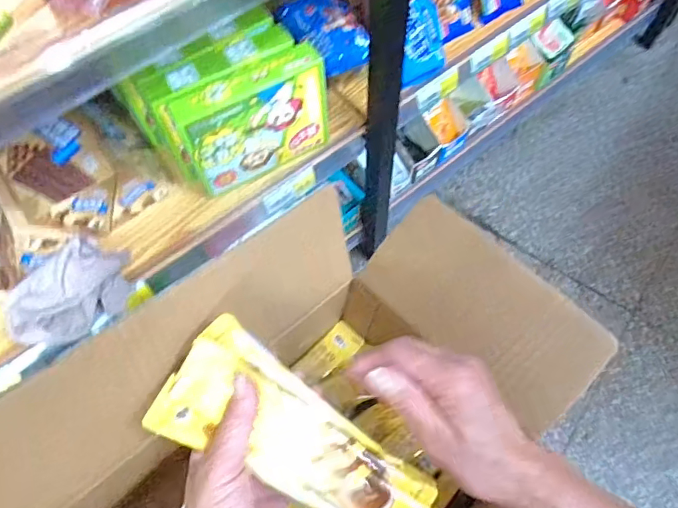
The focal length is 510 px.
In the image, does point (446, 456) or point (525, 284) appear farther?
point (525, 284)

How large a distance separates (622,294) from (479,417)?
811 mm

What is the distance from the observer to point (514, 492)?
0.30 metres

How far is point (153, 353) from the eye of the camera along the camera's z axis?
33.3cm

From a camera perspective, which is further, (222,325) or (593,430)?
(593,430)

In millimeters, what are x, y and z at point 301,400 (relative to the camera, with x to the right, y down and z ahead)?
(-25, 95, 329)

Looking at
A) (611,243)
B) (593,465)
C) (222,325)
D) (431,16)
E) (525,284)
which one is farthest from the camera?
(611,243)

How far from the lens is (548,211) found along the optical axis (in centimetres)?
106.3

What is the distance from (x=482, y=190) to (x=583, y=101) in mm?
345

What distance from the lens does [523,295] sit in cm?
41.3

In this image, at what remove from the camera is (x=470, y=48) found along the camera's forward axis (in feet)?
2.48

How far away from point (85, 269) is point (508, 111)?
0.83m

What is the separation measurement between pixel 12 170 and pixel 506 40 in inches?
27.09

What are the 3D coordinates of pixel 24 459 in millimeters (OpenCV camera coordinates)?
(-186, 121, 300)

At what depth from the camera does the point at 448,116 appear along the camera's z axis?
3.141ft

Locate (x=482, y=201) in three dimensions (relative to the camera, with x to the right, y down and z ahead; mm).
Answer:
(304, -111, 1079)

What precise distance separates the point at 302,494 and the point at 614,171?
3.446 ft

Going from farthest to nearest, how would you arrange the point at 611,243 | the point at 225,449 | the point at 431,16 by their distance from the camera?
the point at 611,243 > the point at 431,16 > the point at 225,449

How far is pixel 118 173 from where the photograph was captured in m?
0.57

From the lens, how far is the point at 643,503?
0.86 meters

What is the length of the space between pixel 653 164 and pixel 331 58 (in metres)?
0.83

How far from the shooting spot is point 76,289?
540mm

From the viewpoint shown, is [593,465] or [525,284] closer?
[525,284]
